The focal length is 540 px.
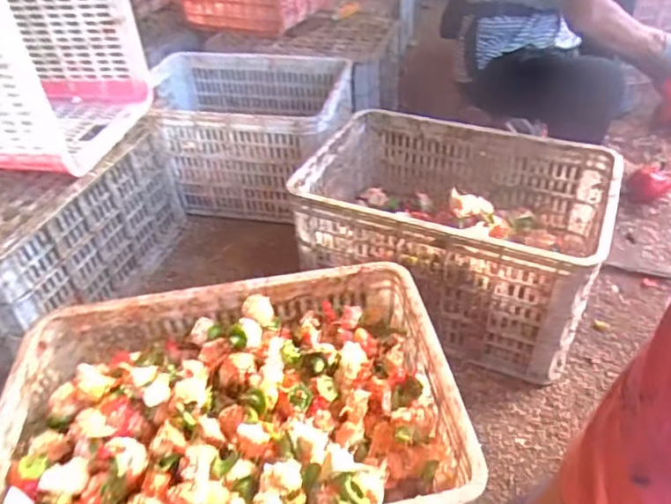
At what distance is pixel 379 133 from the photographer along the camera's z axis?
3.754 ft

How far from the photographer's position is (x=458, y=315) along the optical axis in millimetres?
935

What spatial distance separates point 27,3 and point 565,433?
1.289 m

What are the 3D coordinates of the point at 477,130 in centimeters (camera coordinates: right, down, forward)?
(28.0, -23.8, 106.3)

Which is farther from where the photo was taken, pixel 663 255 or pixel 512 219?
pixel 663 255

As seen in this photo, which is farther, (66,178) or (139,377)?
(66,178)

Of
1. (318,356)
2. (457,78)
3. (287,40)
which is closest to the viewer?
(318,356)

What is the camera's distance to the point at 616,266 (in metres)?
1.132

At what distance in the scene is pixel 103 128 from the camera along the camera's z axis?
1126mm

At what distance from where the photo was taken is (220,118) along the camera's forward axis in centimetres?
115.3

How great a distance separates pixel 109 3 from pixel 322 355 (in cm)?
85.3

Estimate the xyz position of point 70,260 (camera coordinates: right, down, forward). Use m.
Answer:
(-0.479, 0.015, 0.977)

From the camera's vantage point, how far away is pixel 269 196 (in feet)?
4.183

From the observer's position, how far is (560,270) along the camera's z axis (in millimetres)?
770

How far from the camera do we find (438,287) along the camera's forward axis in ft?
2.989

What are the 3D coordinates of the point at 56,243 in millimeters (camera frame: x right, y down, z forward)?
(-486, -15, 941)

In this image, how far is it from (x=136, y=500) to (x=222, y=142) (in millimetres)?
824

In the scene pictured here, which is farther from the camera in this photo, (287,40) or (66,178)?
(287,40)

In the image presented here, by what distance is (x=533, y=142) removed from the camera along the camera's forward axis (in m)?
1.025

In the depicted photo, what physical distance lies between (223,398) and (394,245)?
1.263ft

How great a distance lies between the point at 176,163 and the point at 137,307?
0.612 meters

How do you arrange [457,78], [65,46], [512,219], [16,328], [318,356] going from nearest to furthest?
[318,356], [16,328], [512,219], [65,46], [457,78]

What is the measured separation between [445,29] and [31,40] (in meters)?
0.964
